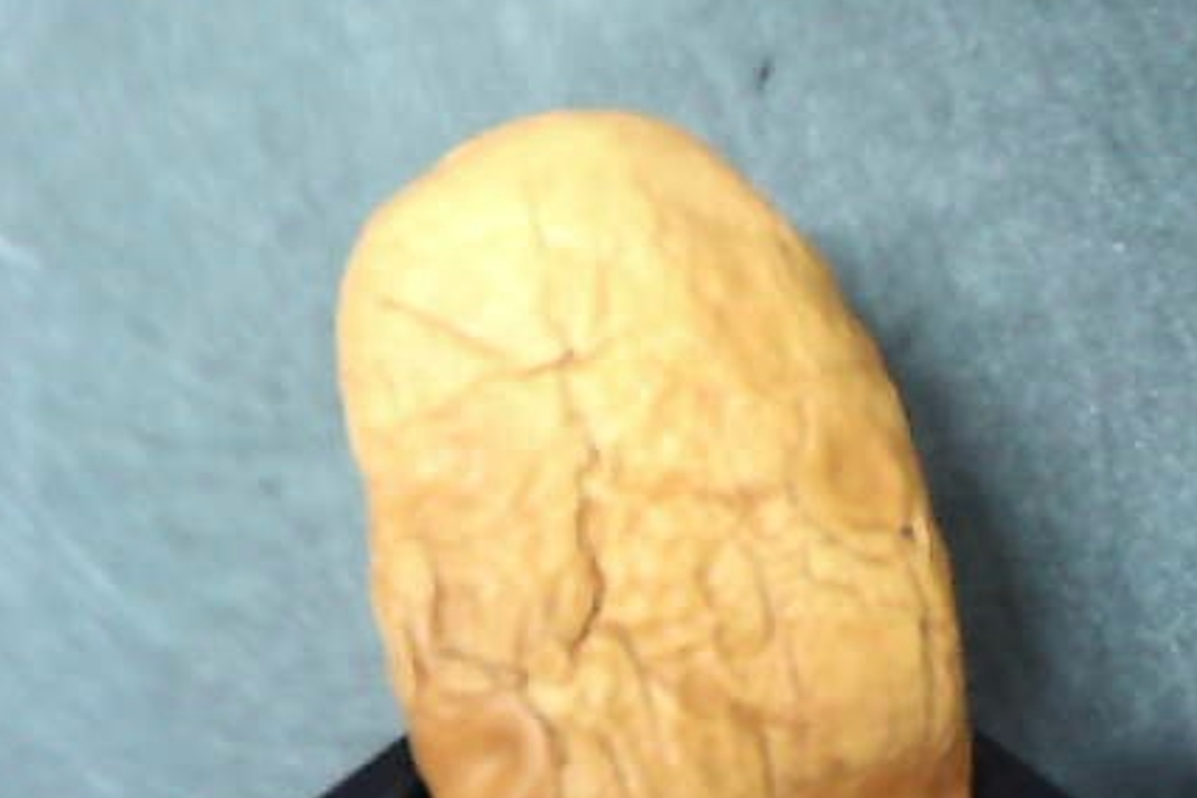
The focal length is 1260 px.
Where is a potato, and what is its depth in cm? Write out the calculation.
Position in the image: (650, 613)
Edges: (398, 691), (937, 531)
Size in the image = sqrt((937 - 398)**2 + (691 - 531)**2) = 562 px
Real size ~ 4.7 cm
Depth = focal length * real size / size in the image = 1260 * 4.7 / 562 = 10.5 cm
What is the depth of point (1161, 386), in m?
0.15
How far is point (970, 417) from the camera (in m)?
0.15
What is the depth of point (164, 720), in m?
0.15
